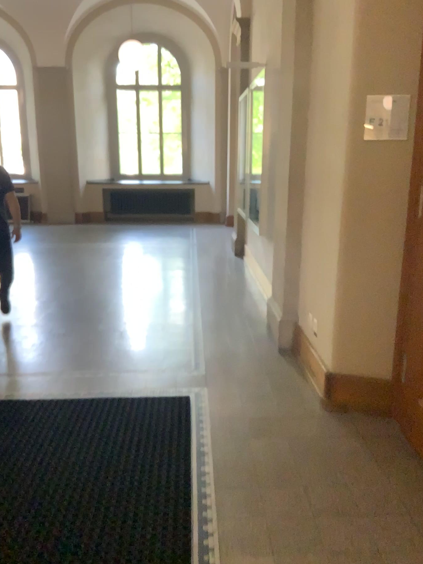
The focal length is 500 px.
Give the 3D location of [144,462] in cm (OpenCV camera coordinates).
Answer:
(-33, 88, 244)

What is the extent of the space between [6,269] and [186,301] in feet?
5.52

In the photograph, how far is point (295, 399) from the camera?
3075 mm

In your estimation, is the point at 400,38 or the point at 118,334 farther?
the point at 118,334

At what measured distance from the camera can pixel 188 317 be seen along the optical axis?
4.52m

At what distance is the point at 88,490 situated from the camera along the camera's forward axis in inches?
87.9

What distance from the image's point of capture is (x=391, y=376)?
2.81m

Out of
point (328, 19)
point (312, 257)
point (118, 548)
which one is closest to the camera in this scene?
point (118, 548)

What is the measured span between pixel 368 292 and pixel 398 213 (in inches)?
17.9

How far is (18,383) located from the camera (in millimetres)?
3274

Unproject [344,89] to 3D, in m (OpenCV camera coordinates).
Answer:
(0.71, -1.02, 2.66)

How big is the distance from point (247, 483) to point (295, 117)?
94.5 inches

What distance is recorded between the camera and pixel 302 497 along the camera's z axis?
2.20 meters

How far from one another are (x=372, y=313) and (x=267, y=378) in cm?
91

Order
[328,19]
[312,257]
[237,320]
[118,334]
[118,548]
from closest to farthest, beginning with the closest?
1. [118,548]
2. [328,19]
3. [312,257]
4. [118,334]
5. [237,320]

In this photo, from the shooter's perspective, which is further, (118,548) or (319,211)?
(319,211)

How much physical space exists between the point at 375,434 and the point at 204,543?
120cm

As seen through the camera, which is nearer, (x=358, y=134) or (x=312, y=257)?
(x=358, y=134)

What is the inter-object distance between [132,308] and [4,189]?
5.07 ft

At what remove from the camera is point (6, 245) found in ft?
14.5

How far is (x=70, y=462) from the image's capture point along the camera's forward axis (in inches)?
95.9

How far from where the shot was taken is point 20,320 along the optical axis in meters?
4.46

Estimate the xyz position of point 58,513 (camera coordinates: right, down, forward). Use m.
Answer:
(-0.64, 0.96, 2.09)
